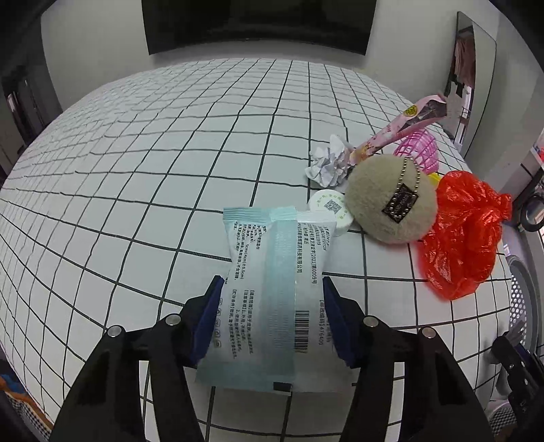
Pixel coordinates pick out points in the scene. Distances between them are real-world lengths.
| distance from point (x=223, y=193) to point (x=138, y=210) | 82 mm |
| depth of point (x=138, y=210) | 161 mm |
| point (x=223, y=193) distance to camera | 174 mm |
| which nearer point (x=216, y=193) or point (x=243, y=131) | point (x=216, y=193) |
| estimated depth of point (x=171, y=326) | 70 mm |
| point (x=275, y=157) camera depth | 202 mm |
| depth at point (x=202, y=214) | 162 mm |
